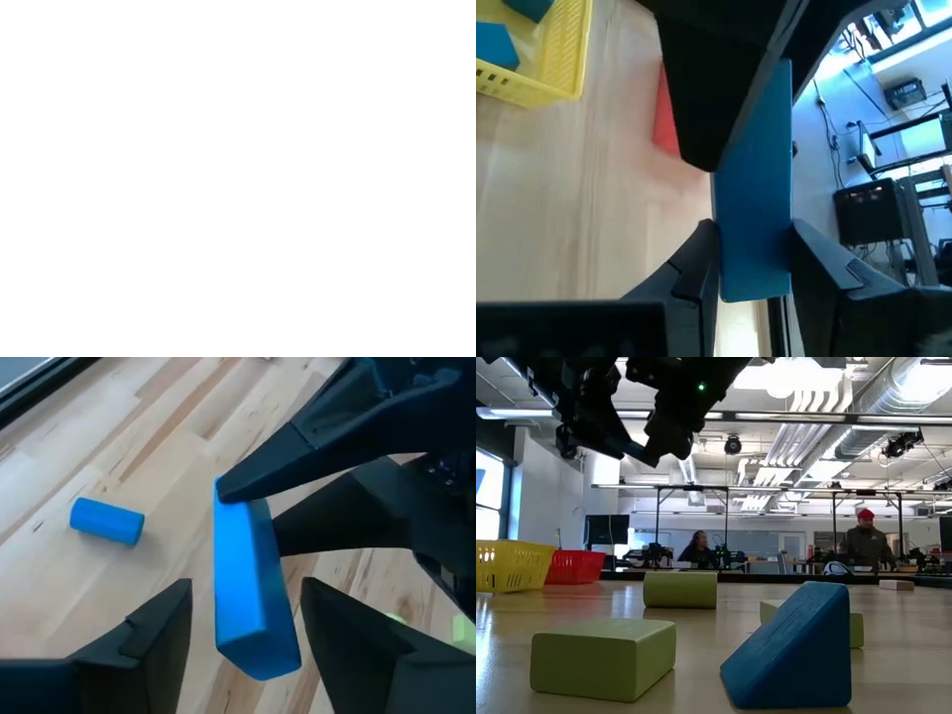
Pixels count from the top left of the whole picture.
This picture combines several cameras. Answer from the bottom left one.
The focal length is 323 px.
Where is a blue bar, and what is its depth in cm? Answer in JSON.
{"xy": [247, 587], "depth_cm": 8.6}
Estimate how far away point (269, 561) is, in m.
0.100
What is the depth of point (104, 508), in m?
0.296
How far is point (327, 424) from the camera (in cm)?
10.7
